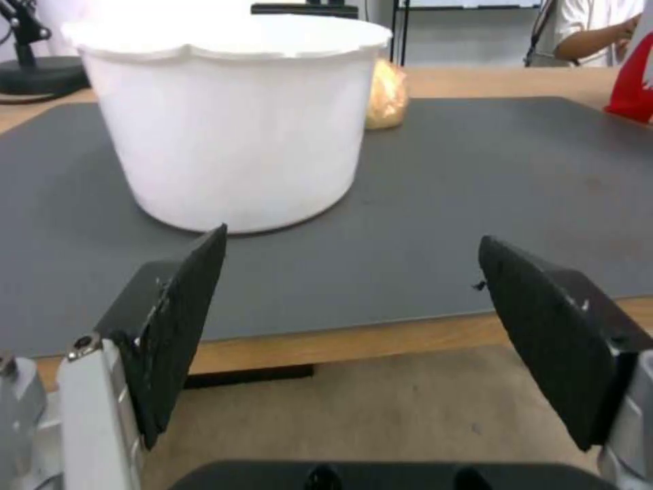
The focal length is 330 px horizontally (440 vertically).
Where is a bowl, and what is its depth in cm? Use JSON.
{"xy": [231, 122], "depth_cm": 18.9}
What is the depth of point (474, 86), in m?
0.608
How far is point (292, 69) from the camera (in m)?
0.189
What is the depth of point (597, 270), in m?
0.204
